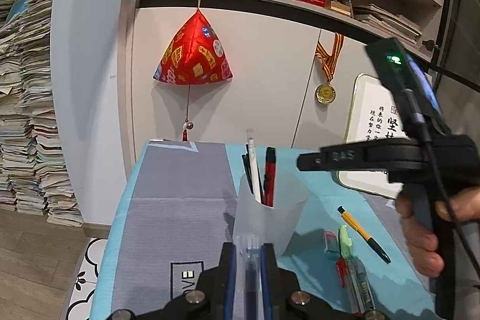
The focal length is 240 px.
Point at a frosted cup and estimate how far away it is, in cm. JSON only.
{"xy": [274, 225], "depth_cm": 24.8}
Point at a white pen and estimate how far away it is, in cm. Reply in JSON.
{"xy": [257, 186], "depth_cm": 26.5}
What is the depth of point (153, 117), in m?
0.664
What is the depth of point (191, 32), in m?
0.459
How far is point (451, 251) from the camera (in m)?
0.119
